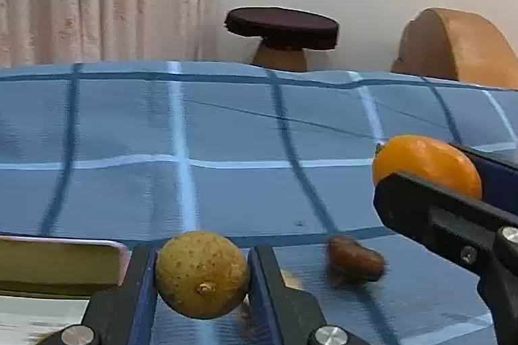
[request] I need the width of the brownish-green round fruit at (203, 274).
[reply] 0.025 metres
